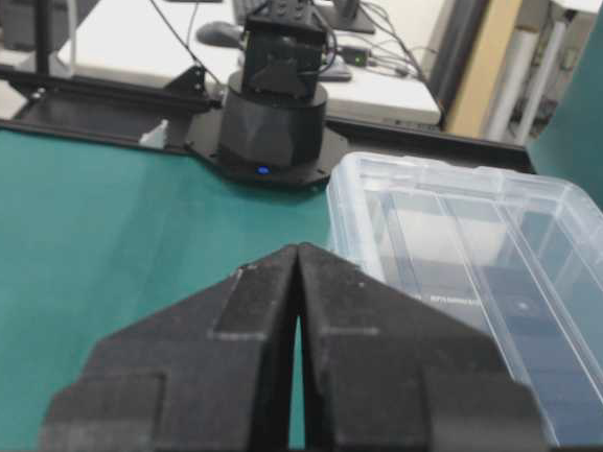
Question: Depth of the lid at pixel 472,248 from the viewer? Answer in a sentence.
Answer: From the viewpoint of this photo, the lid at pixel 472,248 is 52.4 cm away.

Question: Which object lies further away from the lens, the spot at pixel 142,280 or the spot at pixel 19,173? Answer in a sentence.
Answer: From the camera's viewpoint, the farther of the spot at pixel 142,280 and the spot at pixel 19,173 is the spot at pixel 19,173.

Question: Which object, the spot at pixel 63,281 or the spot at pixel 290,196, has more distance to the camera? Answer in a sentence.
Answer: Comparing the spot at pixel 63,281 with the spot at pixel 290,196, the object at greater depth is the spot at pixel 290,196.

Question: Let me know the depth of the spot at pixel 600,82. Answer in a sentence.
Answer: The spot at pixel 600,82 has a depth from the camera of 72.4 cm.

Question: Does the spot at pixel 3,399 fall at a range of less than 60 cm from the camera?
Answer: yes

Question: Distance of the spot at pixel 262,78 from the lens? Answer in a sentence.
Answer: The distance from the camera to the spot at pixel 262,78 is 71.1 cm.

